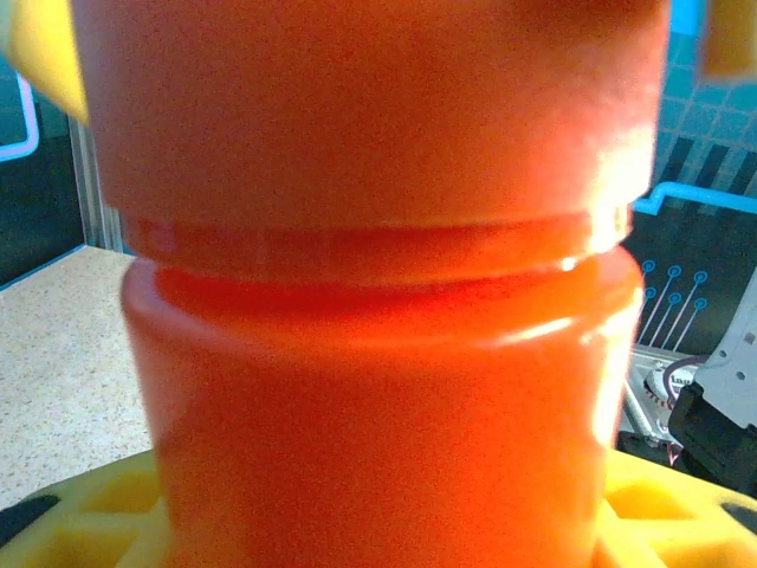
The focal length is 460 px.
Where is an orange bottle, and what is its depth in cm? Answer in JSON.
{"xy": [371, 194], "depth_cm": 4.4}
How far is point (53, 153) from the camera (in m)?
0.614
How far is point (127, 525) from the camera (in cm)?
5.7
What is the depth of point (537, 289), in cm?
5.1
